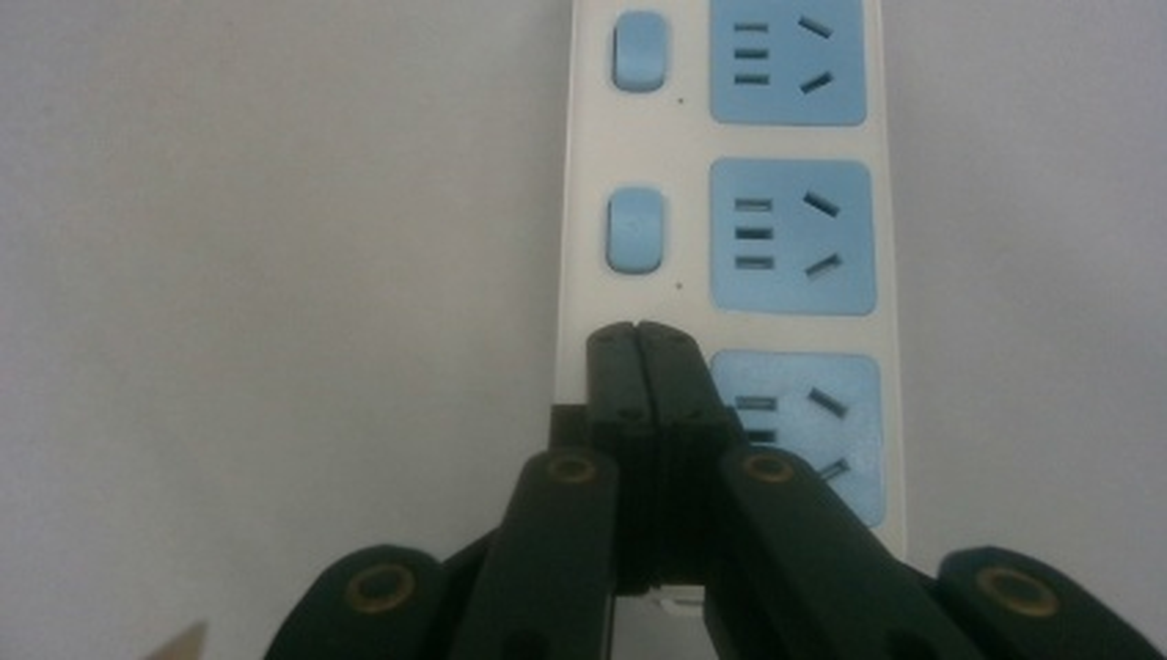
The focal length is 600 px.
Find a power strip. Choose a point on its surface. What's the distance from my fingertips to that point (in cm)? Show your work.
Where the fingertips would meet: pixel (629, 364), depth ~ 11.2 cm
Power strip: pixel (727, 199), depth ~ 12.8 cm
Forward = object depth - fingertip depth = 12.8 - 11.2 = 1.6 cm
Right of the fingertips ~ 2.2 cm
Down from the fingertips ~ -3.4 cm
Straight-line distance = sqrt(forward**2 + right**2 + down**2) = sqrt(1.6**2 + 2.2**2 + (-3.4)**2) = 4.4 cm
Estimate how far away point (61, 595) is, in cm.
14.7
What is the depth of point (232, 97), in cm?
16.8
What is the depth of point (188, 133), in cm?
16.7
